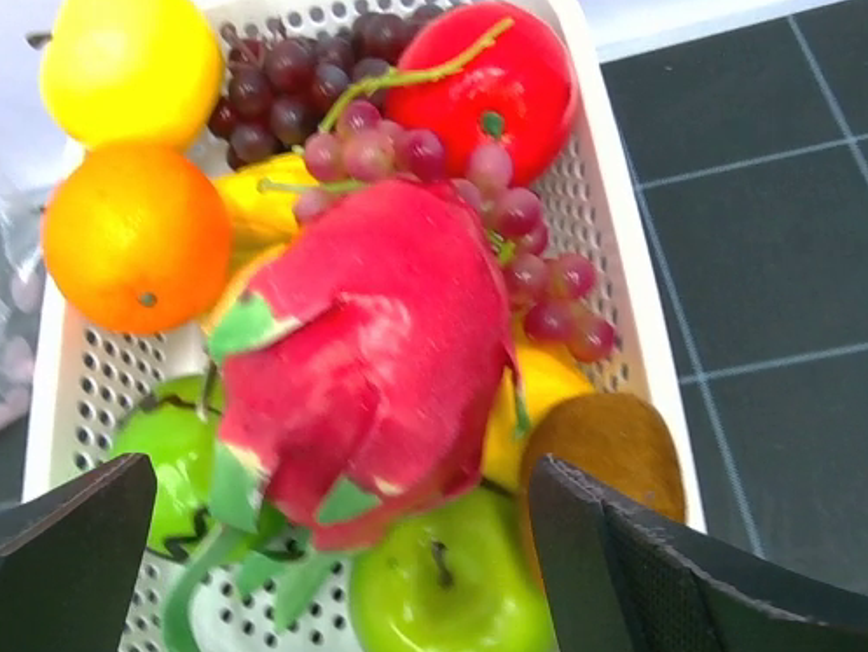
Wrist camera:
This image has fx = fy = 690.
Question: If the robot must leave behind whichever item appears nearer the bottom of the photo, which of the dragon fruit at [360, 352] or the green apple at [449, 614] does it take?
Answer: the dragon fruit

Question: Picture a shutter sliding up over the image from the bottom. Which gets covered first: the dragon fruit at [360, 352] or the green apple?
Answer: the green apple

